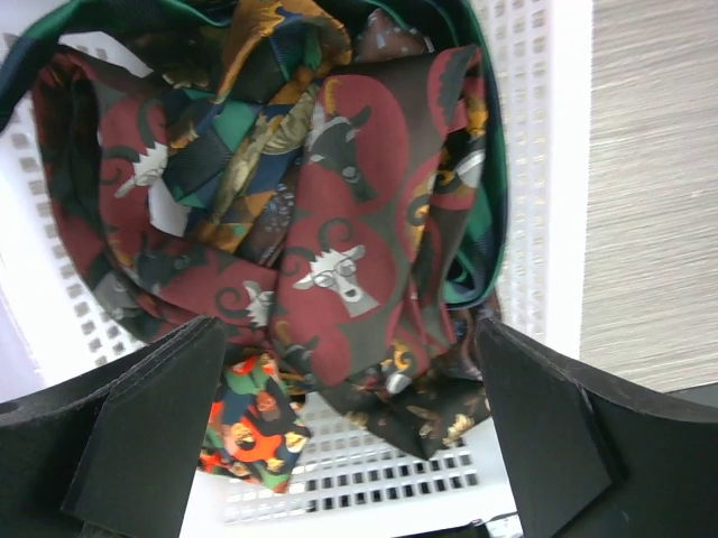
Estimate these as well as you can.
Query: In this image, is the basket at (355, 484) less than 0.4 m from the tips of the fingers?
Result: yes
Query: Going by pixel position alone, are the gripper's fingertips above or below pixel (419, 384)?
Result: above
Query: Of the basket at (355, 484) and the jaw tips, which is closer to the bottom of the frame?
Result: the basket at (355, 484)
